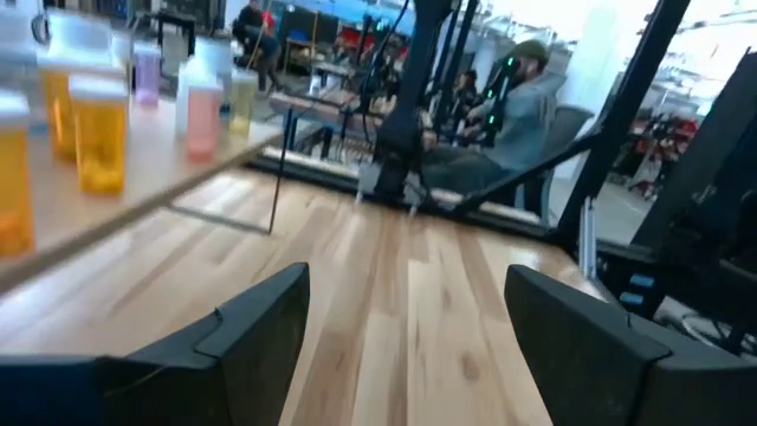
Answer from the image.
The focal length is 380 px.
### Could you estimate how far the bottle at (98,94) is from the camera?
Depth: 7.9 inches.

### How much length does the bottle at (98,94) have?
It measures roughly 2.6 inches.

